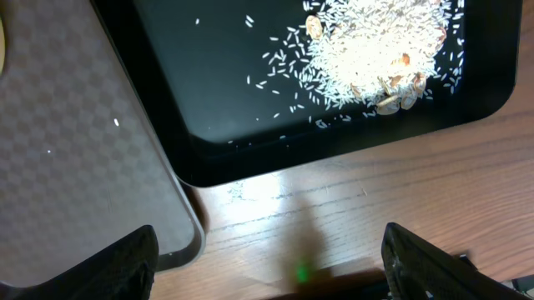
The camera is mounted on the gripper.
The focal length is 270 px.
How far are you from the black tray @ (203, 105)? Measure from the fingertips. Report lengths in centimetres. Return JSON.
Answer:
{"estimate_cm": 17.7}
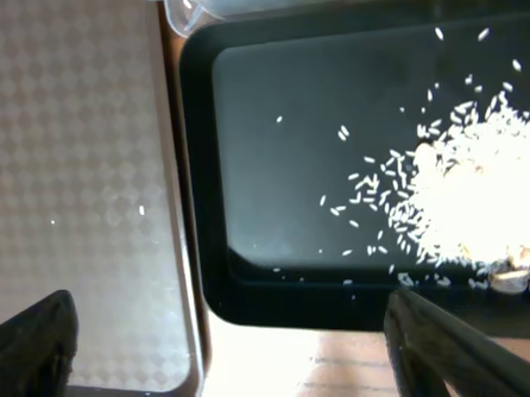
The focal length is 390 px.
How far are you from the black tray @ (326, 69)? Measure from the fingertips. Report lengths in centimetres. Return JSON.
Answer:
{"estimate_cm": 19.0}
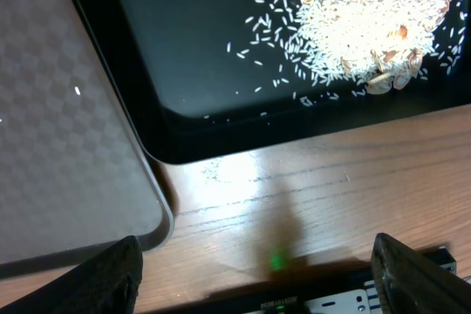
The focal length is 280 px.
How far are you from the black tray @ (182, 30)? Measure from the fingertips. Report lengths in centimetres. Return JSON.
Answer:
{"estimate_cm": 18.4}
